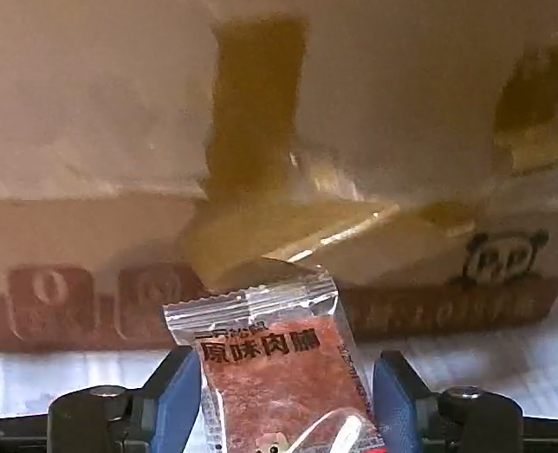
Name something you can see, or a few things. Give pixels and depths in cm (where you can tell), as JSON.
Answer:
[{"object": "clear jerky packet", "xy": [292, 403]}, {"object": "plastic-wrapped cardboard box", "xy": [278, 73], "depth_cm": 20.3}]

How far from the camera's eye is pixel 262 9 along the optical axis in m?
0.188

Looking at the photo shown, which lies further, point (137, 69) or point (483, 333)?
point (483, 333)

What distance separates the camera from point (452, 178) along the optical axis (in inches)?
9.71

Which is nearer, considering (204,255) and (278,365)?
(278,365)

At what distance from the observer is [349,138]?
0.736 feet

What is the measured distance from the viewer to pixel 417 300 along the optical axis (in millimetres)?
293

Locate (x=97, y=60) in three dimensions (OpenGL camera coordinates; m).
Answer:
(-0.055, 0.050, -0.187)

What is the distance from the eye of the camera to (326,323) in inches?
6.56

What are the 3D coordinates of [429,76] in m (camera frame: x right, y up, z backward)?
(0.052, 0.052, -0.216)

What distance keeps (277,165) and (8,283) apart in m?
0.114

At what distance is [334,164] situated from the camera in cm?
22.9

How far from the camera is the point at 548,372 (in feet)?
1.004

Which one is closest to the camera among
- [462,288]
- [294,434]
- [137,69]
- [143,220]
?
[294,434]

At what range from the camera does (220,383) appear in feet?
0.500

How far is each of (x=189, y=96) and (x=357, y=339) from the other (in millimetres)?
150

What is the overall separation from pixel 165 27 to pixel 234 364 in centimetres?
10.0

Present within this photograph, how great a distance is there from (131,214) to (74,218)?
21mm
